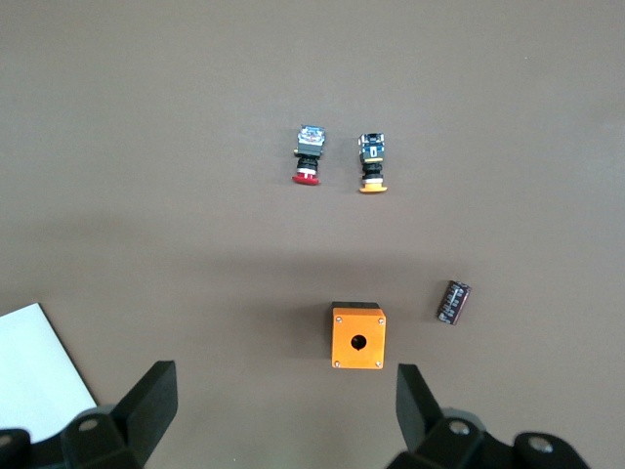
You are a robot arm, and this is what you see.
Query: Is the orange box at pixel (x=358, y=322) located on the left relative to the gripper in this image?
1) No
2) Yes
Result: 1
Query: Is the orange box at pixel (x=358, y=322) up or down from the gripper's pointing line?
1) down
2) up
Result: 1
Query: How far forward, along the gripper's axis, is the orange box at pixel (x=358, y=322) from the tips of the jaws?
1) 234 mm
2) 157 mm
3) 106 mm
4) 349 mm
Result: 4
